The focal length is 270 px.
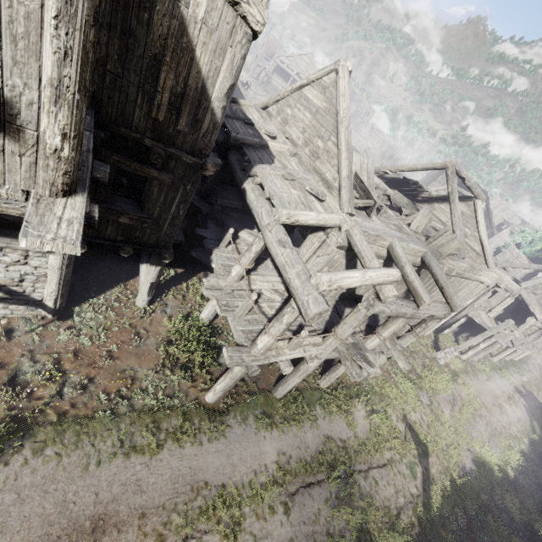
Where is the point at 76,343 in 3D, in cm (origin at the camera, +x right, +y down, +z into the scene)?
(-523, 195, 729)

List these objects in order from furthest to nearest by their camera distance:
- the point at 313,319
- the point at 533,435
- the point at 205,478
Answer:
the point at 533,435
the point at 205,478
the point at 313,319

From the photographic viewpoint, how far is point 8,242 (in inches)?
211

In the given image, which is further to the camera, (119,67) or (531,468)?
(531,468)

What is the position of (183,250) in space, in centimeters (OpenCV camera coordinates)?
(-377, -89, 1165)

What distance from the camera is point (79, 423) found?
6188mm

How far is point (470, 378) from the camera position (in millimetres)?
18797

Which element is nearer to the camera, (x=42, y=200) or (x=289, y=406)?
(x=42, y=200)

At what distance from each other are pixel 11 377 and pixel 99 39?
7.10 meters

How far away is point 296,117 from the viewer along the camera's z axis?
10.8 meters

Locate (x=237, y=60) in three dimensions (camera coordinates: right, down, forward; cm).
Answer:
(-57, -362, 466)

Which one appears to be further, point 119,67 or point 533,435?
point 533,435

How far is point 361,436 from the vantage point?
10039 millimetres

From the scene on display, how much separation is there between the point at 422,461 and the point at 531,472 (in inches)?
422

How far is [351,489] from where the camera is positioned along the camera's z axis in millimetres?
8438

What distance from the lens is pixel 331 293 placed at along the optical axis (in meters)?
10.3

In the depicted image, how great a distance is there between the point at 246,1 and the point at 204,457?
9343 millimetres

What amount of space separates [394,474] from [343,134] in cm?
1191

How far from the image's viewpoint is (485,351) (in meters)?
21.5

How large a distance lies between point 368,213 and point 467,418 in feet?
43.8

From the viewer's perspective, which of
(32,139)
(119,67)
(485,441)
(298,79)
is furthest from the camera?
(298,79)

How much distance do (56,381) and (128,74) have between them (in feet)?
22.5

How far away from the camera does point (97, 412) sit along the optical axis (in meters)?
6.50
